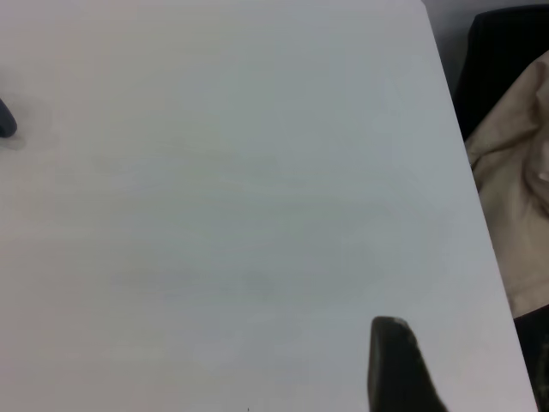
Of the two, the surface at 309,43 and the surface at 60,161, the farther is the surface at 309,43.
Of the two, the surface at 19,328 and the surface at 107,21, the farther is the surface at 107,21.
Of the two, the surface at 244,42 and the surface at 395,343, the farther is the surface at 244,42.
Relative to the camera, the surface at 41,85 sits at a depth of 60.3 cm.
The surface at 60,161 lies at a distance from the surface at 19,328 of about 17.9 cm.
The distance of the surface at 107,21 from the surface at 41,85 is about 12.5 cm.
